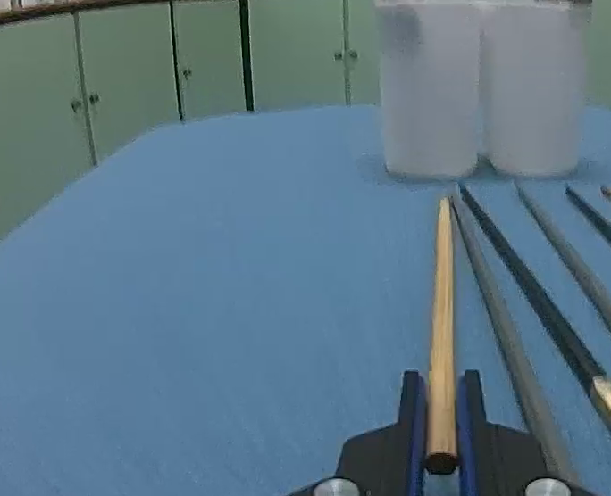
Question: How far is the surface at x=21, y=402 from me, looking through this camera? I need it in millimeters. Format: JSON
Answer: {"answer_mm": 177}

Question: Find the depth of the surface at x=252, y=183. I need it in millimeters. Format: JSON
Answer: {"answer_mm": 391}

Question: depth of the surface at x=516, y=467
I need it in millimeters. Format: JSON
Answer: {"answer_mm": 85}

